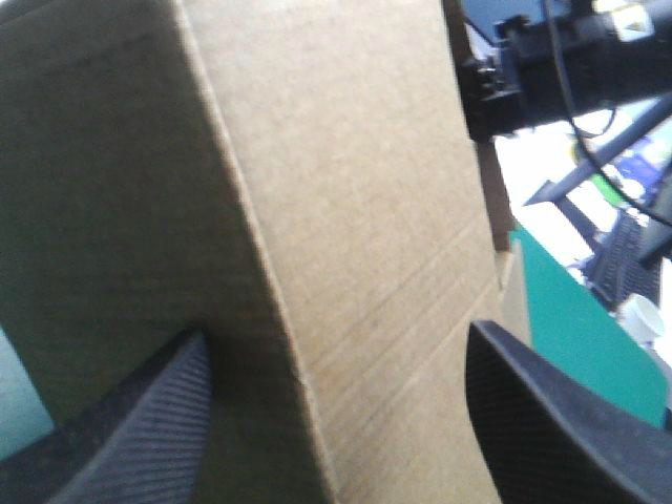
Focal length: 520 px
Query: Determine, in the wrist camera frame, whether the TCP must shift up or down to point straight at the box at 248,170. Answer in JSON.
Result: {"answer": "up"}
Query: How far does the box at 248,170 sit to either side of the jaws? Answer in m. Answer in JSON. Use signs: + is right.
Result: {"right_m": -0.018}
